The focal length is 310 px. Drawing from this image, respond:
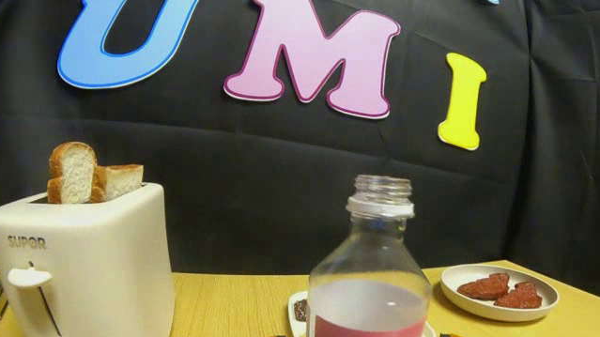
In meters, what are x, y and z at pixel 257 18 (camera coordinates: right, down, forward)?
(-0.100, -0.336, 0.533)

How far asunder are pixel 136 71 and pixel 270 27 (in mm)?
262

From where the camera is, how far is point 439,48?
68.9 centimetres

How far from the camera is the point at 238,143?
522mm

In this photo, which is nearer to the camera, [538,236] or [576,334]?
[576,334]

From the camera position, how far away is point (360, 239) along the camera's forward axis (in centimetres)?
13.4

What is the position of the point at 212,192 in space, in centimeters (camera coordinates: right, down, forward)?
(-14.9, 4.2, 50.6)

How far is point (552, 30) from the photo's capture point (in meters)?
0.80

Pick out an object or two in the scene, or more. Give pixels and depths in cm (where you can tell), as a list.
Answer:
- bottle (368,315): 11.2 cm
- toaster (85,282)

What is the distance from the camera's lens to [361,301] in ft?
0.38

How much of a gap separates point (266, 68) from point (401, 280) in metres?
0.51

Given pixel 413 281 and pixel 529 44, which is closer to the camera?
pixel 413 281

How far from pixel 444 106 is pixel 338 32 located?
33.2cm

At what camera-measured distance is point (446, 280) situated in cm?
41.6

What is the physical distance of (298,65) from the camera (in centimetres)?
55.9

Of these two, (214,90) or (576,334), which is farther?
(214,90)

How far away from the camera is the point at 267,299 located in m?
0.37

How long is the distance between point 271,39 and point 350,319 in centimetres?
56.1
